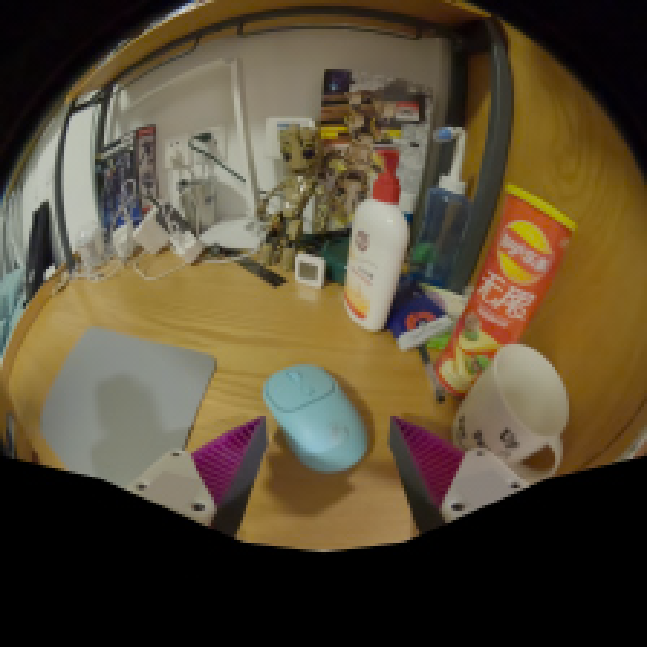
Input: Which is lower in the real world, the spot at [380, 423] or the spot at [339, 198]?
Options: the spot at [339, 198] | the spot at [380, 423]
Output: the spot at [380, 423]
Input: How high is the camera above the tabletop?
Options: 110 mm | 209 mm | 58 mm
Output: 209 mm
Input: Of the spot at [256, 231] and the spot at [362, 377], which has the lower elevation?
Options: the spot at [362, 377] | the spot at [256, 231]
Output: the spot at [362, 377]
